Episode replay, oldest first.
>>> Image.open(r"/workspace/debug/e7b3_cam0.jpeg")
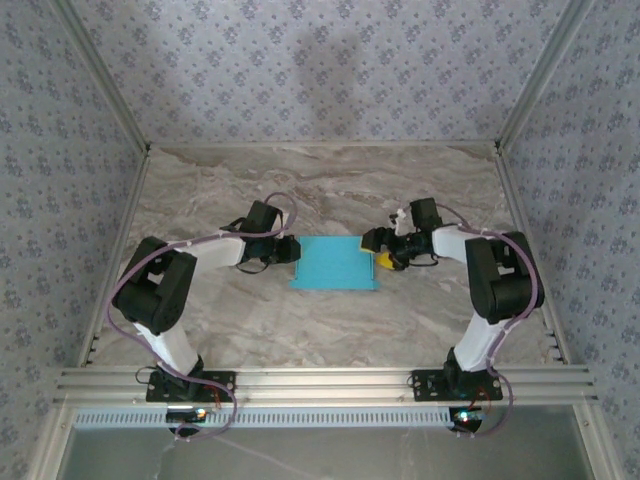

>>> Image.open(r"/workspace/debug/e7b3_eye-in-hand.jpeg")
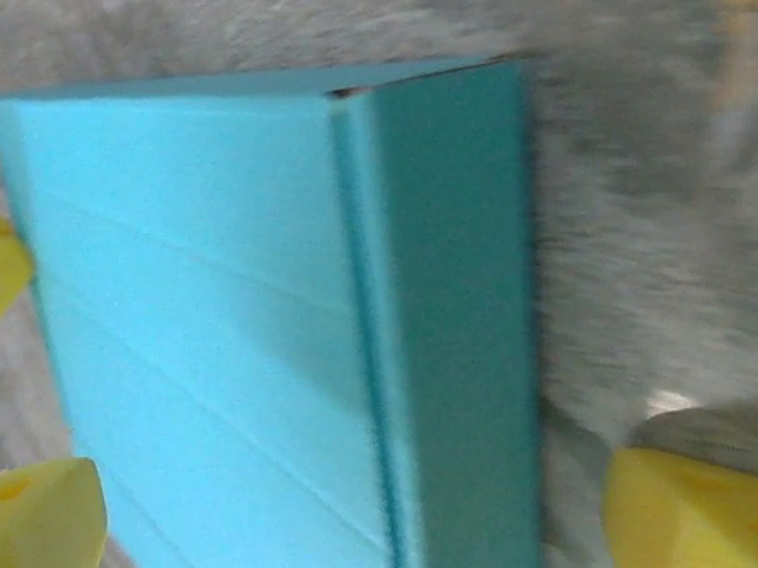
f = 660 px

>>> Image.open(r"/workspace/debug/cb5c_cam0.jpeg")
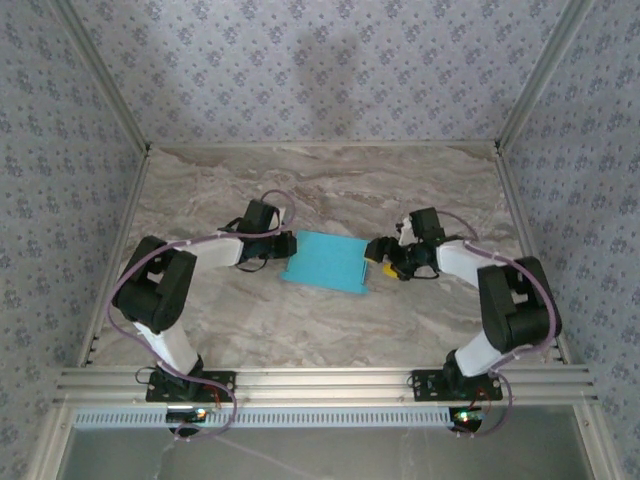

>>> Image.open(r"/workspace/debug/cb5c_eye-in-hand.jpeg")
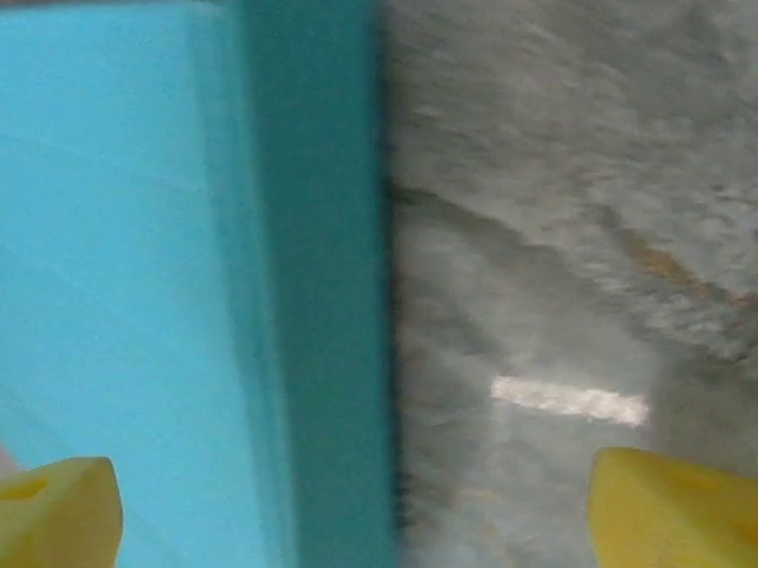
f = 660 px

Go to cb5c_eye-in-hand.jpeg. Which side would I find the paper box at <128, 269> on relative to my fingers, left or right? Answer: left
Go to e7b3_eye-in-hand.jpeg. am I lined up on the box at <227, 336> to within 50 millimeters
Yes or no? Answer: yes
